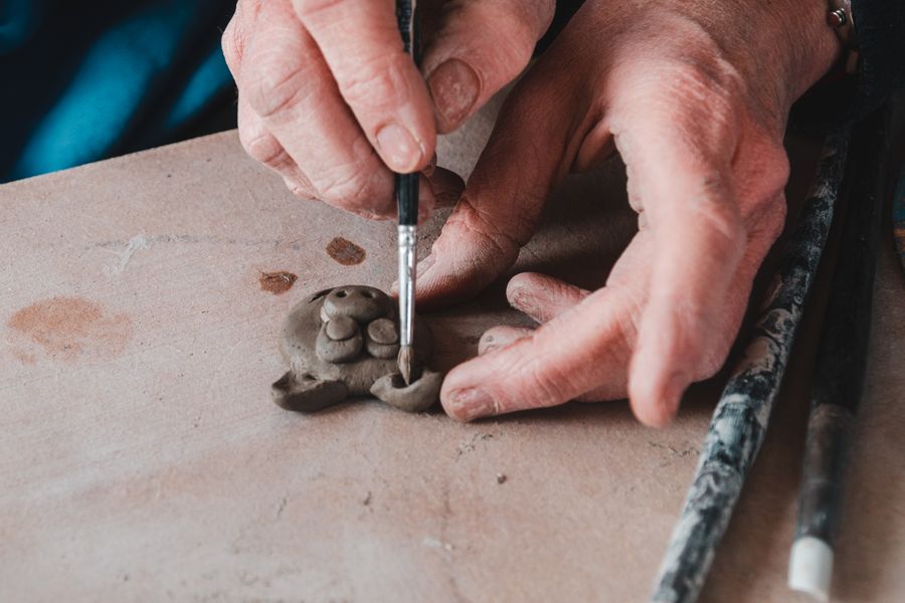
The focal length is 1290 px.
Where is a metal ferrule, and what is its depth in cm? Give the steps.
Location: (407, 280)
Endpoints: (405, 345), (408, 226)
Size in pixels = sqrt((408 - 405)^2 + (345 - 226)^2) = 119 px
Physical size: about 3.5 cm
Depth = focal length * physical size / size in pixels = 1290 * 3.5 / 119 = 37.9 cm
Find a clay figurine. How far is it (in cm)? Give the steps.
Location: (351, 353)
Endpoints: (281, 343), (441, 375)
Size in pixels = sqrt((441 - 281)^2 + (375 - 343)^2) = 163 px
Physical size: about 4.9 cm
Depth = focal length * physical size / size in pixels = 1290 * 4.9 / 163 = 38.8 cm
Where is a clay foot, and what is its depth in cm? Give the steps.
Location: (307, 393)
Endpoints: (270, 391), (348, 394)
Size in pixels = sqrt((348 - 270)^2 + (394 - 391)^2) = 78 px
Physical size: about 2.3 cm
Depth = focal length * physical size / size in pixels = 1290 * 2.3 / 78 = 38.0 cm
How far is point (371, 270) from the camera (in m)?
0.435
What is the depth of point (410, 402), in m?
0.381
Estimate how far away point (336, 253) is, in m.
0.441
